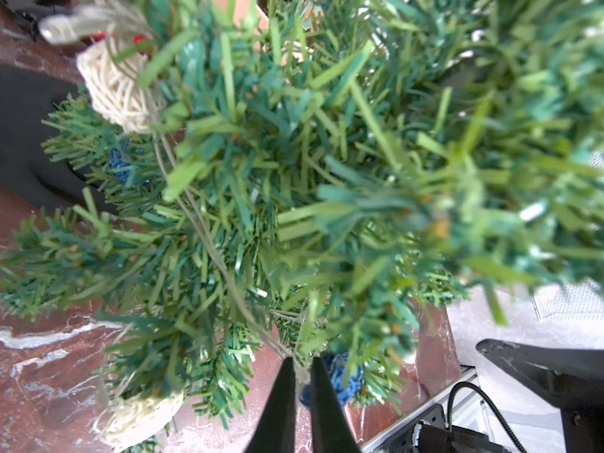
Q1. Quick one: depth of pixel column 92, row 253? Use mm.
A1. 93mm

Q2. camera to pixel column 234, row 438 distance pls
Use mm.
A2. 310mm

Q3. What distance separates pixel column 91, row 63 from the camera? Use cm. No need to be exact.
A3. 9cm

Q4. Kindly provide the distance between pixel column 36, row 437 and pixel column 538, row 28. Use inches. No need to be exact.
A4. 16in

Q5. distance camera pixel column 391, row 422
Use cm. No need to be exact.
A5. 46cm

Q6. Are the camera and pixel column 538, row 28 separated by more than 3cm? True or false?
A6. true

